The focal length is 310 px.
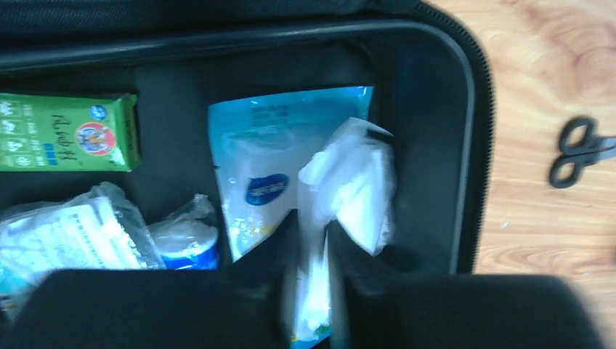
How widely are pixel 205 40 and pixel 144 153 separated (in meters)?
0.09

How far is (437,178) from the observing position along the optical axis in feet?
0.49

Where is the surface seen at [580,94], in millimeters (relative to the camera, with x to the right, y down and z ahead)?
(210, -66, 243)

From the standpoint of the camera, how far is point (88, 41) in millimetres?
82

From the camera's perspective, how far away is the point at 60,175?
6.03 inches

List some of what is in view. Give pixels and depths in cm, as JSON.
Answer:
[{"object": "white packet", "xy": [352, 185], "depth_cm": 15.2}, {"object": "green carton", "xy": [65, 132], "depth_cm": 13.2}]

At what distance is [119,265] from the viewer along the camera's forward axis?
0.500 ft

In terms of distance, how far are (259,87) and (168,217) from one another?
86 millimetres

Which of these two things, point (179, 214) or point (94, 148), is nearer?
point (94, 148)

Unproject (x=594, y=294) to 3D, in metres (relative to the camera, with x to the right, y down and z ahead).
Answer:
(0.336, 0.140, 0.371)

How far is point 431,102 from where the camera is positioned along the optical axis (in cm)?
14.2

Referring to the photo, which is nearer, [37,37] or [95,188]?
[37,37]

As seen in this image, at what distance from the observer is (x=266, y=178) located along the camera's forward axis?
162 mm

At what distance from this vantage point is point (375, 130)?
0.17 metres

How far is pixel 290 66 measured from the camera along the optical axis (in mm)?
166

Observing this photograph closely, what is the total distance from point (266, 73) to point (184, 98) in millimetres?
44

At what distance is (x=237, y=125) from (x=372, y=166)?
0.07 meters

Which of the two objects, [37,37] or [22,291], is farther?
[22,291]
